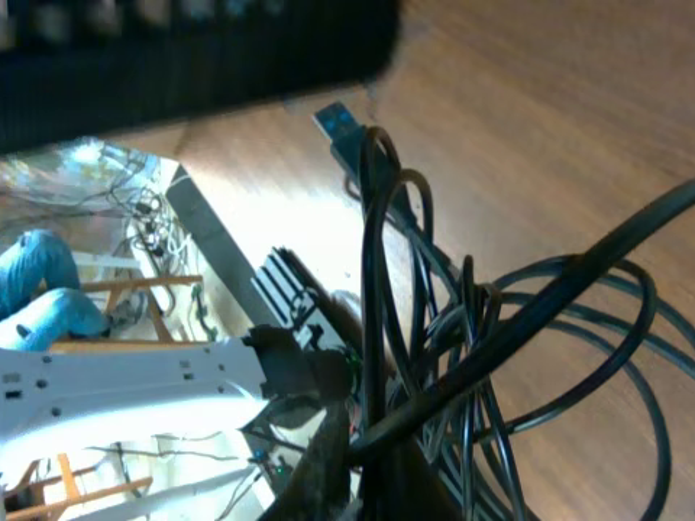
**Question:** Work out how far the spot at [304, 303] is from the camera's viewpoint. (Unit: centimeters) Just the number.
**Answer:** 56.8

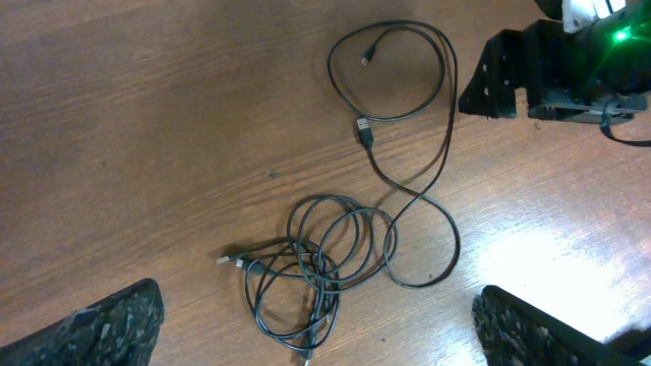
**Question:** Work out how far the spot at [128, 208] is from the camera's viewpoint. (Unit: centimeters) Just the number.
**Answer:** 34.5

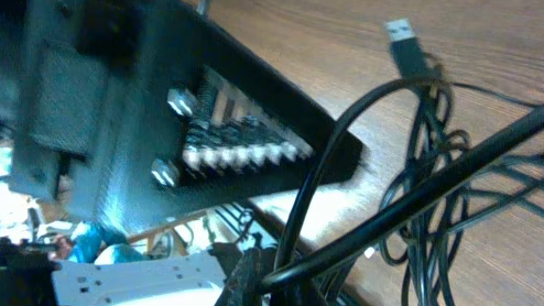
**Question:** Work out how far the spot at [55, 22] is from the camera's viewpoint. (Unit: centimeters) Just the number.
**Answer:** 8.2

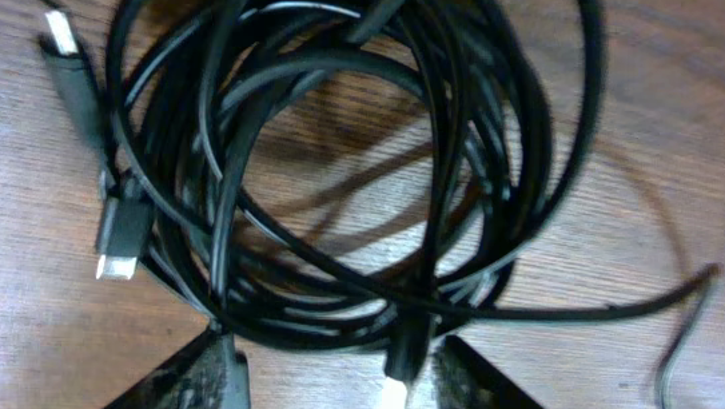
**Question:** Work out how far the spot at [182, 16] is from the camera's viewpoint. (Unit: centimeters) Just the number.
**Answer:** 8.5

